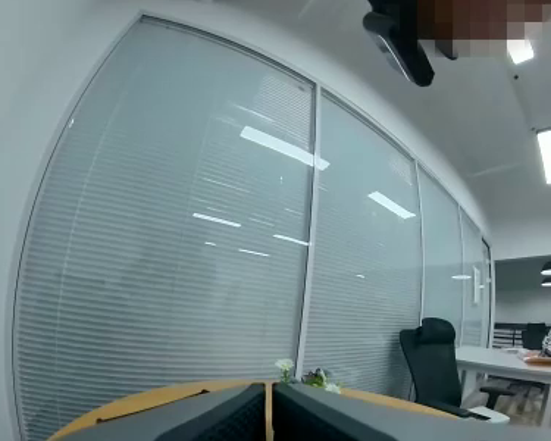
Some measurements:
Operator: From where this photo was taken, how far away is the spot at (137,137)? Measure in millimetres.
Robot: 768 mm
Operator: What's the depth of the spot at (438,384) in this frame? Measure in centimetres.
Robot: 93.6 cm
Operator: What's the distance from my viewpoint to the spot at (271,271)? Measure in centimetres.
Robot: 88.2 cm
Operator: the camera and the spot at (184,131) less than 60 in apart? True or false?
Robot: True
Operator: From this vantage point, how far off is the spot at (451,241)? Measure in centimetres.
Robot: 194.4 cm
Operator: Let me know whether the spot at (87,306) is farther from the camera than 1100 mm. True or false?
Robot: False
